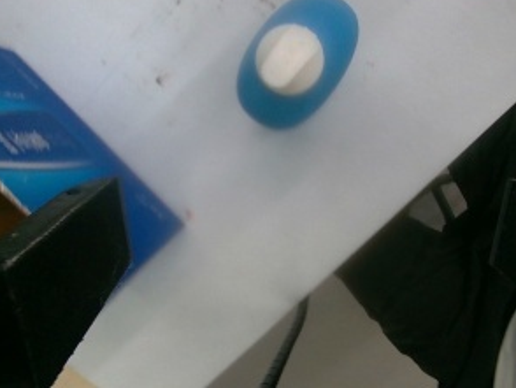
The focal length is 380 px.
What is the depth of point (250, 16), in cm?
35.7
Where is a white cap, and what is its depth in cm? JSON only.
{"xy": [288, 50], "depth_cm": 17.5}
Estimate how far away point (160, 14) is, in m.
0.36
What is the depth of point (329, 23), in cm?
19.4
